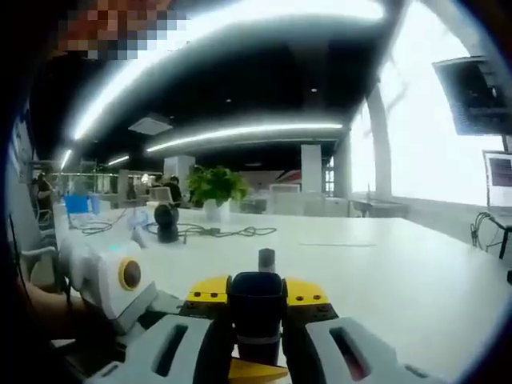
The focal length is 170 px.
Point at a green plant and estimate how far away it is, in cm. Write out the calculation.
Position in the image: (219, 184)
Edges: (218, 166), (218, 206)
Size in pixels = 206 - 166 = 40 px
Real size ~ 21.5 cm
Distance from the camera = focal length * real size / size in pixels = 170 * 21.5 / 40 = 91.4 cm
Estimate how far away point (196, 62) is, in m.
1.658
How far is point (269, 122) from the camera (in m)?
3.809
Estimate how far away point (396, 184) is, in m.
1.643
